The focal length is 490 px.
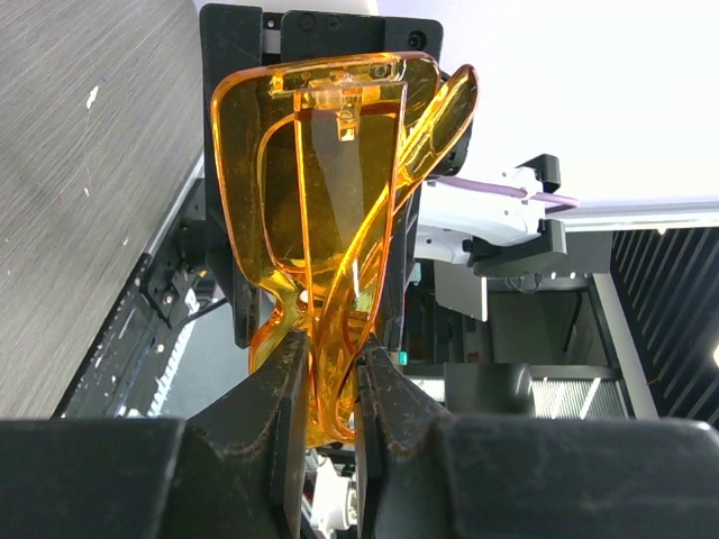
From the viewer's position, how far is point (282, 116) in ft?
0.43

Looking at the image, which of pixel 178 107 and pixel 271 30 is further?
pixel 178 107

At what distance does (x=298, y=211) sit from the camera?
13.9 centimetres

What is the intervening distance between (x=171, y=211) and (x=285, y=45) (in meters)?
0.43

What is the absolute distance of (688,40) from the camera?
0.66 meters

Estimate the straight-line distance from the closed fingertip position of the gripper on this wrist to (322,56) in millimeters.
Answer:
108

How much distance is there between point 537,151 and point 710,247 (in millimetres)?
2898

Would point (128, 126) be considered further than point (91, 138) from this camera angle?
Yes

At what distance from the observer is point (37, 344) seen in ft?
1.20

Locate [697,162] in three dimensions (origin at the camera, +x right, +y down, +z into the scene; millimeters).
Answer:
(542, -173, 804)

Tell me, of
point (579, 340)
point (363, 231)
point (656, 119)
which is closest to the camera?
point (363, 231)

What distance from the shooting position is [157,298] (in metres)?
0.52

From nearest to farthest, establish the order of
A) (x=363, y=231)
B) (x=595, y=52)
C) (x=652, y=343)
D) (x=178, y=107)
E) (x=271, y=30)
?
(x=363, y=231)
(x=271, y=30)
(x=178, y=107)
(x=595, y=52)
(x=652, y=343)

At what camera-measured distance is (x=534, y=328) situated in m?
4.84

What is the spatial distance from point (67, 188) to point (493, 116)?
0.60 meters

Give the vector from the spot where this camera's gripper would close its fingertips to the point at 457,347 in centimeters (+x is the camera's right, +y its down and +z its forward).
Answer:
(96.8, 75.0, 467.7)

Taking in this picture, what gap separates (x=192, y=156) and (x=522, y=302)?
4.78 meters

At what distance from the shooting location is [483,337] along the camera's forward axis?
15.965 ft

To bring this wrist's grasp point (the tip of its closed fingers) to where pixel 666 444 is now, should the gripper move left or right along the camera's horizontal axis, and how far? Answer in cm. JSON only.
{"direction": "right", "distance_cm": 3.1}

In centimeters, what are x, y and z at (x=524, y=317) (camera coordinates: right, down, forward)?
(162.8, 47.5, 490.6)

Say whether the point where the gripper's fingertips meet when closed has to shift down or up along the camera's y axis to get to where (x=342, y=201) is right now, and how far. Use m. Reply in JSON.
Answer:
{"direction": "up", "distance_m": 0.038}

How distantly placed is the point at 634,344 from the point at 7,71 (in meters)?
4.37

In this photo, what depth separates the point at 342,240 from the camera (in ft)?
0.46

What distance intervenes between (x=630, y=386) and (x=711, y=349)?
82.1cm

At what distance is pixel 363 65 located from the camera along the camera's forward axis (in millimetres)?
132

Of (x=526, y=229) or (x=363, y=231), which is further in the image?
(x=526, y=229)

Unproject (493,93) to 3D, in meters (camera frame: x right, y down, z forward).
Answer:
(0.198, -0.261, 0.731)
